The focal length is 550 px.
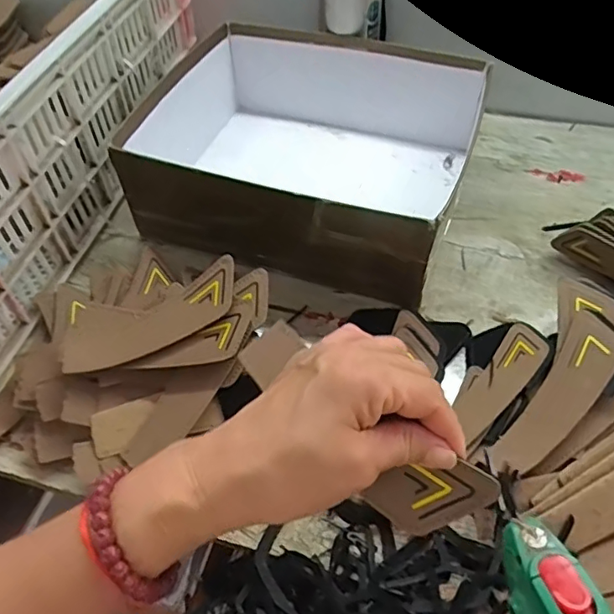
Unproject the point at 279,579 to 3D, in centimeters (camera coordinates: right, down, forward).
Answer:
(-2.0, 19.6, 39.5)

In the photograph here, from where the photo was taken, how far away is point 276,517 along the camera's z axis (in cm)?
22.1

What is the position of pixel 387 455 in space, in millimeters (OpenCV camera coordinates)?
(34, 63, 232)

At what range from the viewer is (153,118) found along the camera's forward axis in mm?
599

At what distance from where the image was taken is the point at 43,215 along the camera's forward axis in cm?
52.4

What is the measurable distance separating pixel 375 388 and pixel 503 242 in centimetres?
42.3

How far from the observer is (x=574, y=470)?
1.271ft

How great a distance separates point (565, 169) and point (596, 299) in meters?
0.27

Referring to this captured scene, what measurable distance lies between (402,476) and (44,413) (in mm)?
313

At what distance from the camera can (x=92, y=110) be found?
57.5cm

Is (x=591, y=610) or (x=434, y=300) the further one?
(x=434, y=300)

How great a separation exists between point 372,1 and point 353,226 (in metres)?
0.32

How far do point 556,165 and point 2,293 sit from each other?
0.63 metres

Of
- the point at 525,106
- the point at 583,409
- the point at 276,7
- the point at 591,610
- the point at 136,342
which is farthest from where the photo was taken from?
the point at 276,7

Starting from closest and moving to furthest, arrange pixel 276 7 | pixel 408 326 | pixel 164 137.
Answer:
pixel 408 326 < pixel 164 137 < pixel 276 7

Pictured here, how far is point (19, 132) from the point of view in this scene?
468mm

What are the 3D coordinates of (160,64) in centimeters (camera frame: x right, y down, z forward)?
(-18.3, -30.3, 68.3)

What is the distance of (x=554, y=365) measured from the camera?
0.43 meters

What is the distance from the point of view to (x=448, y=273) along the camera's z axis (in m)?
0.57

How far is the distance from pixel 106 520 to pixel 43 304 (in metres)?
0.36

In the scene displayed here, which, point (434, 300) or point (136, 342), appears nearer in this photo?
point (136, 342)

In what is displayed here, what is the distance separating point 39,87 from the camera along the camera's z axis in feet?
1.58

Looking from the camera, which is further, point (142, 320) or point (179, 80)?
point (179, 80)
